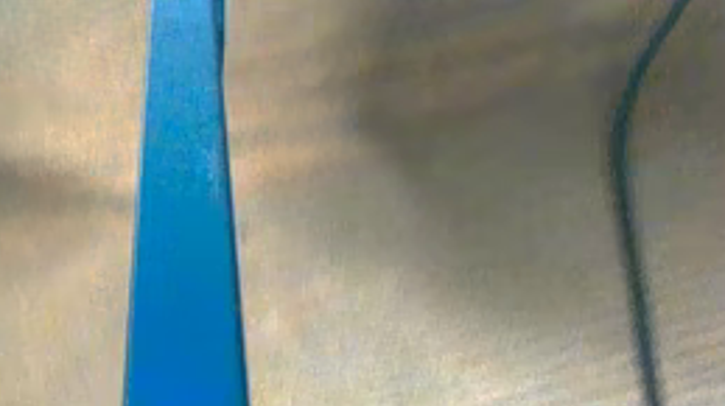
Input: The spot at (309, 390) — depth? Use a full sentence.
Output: The camera sees the spot at (309, 390) at a depth of 12.6 inches.
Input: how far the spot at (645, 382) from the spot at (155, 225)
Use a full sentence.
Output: Taking depth into account, the spot at (645, 382) and the spot at (155, 225) are 9.4 inches apart.
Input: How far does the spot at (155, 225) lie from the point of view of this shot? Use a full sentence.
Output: Measured from the camera, the spot at (155, 225) is 3.7 inches away.
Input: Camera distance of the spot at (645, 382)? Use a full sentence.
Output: The distance from the camera to the spot at (645, 382) comes out to 11.8 inches.
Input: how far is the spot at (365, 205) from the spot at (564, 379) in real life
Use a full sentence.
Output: In the real scene, the spot at (564, 379) and the spot at (365, 205) are separated by 3.5 inches, point to point.
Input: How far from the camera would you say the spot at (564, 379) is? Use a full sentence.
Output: From the lens, the spot at (564, 379) is about 12.0 inches away.
